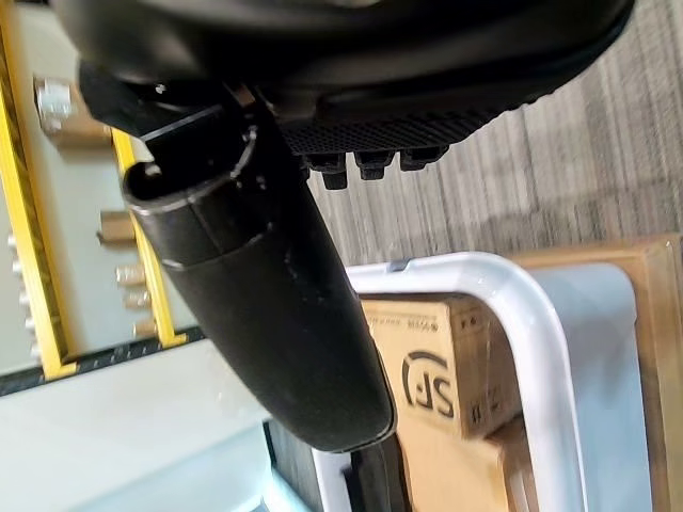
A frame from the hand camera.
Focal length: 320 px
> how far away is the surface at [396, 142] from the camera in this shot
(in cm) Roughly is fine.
8 cm
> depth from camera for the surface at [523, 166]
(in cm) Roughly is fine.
62 cm
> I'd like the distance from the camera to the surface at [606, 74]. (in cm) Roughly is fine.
49 cm
